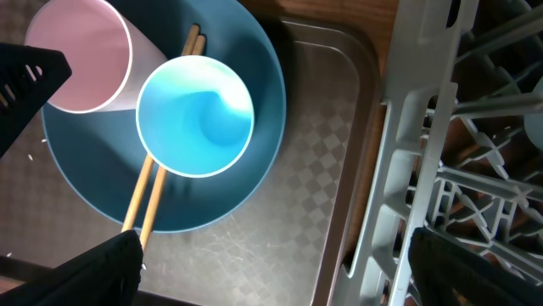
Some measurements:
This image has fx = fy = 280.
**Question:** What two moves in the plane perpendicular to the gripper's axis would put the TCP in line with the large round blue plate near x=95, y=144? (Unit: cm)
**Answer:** Shift 16.3 cm to the left and 2.9 cm down.

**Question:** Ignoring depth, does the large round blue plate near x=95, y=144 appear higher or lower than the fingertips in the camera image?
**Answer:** The large round blue plate near x=95, y=144 is higher in the camera image.

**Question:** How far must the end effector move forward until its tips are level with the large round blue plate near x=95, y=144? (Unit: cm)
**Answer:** 16.2 cm along the approach axis.

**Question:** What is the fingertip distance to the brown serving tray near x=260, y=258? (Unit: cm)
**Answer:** My estimate: 18.6 cm.

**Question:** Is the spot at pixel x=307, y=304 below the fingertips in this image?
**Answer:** Yes.

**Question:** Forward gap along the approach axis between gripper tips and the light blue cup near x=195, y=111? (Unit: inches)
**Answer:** Approximately 6.6 in.

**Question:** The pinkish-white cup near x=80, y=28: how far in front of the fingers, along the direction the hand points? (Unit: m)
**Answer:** Roughly 0.143 m.

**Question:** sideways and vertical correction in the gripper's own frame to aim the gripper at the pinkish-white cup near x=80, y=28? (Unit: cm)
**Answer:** To center the pinkish-white cup near x=80, y=28 on the tool axis, the gripper moves 13.7 cm to the left and 7.0 cm up.

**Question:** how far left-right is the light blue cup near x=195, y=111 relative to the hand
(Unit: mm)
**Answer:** Best guess: 67 mm to the left.

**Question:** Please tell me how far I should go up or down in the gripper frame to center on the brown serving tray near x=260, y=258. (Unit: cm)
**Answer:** The TCP, moving up or down in the gripper's own frame to center on the brown serving tray near x=260, y=258, needs to go 13.5 cm down.

